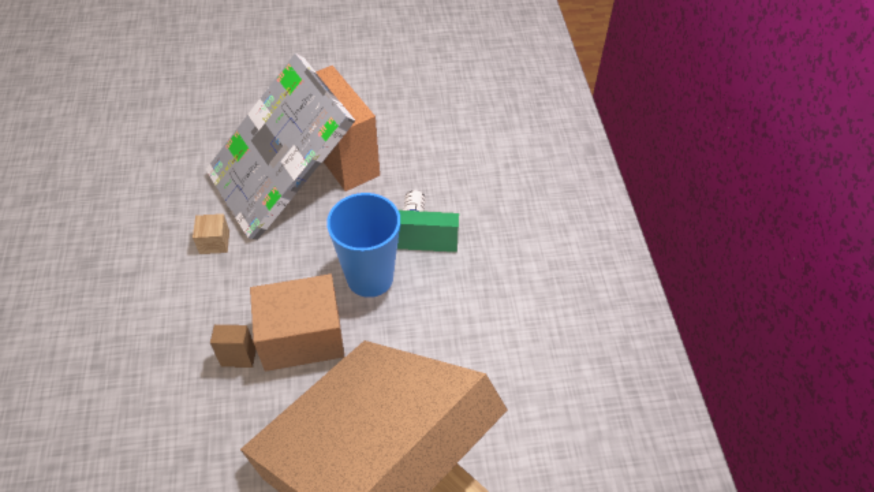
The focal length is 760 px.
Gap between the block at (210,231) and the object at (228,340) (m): 0.13m
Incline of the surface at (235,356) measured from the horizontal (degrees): 90 deg
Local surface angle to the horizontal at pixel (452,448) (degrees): 49 deg
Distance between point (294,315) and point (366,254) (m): 0.10m
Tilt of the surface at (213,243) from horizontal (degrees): 89 deg
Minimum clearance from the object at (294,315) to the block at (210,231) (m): 0.11m
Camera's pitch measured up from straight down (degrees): 36 deg
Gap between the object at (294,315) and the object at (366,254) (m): 0.02m
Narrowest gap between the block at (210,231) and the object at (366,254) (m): 0.15m
